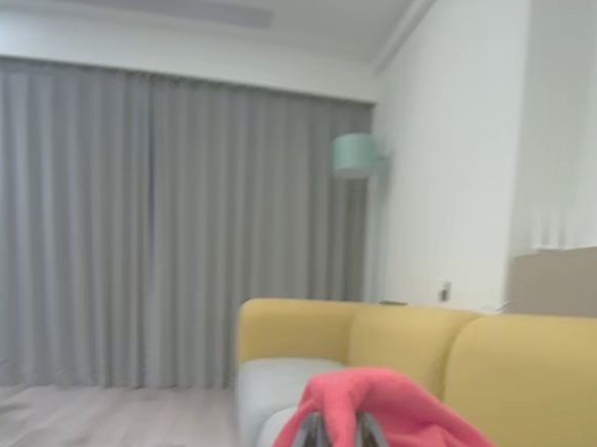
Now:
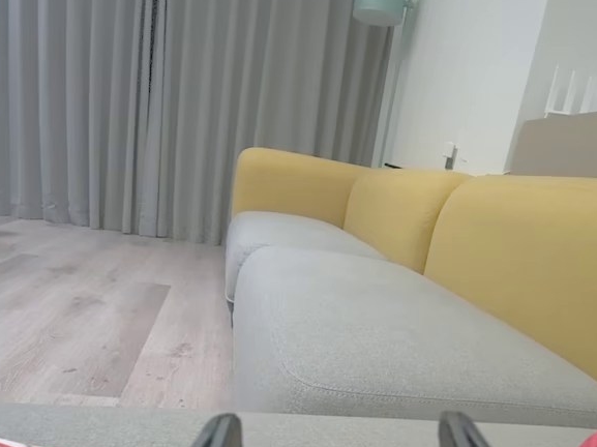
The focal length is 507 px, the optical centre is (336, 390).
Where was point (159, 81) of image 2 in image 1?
[159, 246]
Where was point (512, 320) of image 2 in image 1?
out of view
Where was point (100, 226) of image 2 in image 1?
[109, 384]
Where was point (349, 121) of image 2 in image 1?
[338, 260]
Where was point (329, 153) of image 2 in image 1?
[323, 291]
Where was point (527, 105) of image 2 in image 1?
[514, 241]
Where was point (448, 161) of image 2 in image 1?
[443, 294]
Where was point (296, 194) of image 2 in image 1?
[299, 337]
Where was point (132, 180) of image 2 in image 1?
[138, 338]
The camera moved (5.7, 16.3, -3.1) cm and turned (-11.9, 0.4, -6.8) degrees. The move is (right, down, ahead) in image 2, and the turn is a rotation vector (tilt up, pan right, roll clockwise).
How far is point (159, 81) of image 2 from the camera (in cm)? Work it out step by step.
Same point in image 1: (159, 246)
Lens distortion: too large to triangulate
Depth by eye: about 303.9 cm
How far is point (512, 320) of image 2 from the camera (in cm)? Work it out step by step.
Same point in image 1: out of view, so can't triangulate
Depth by eye: about 116.4 cm
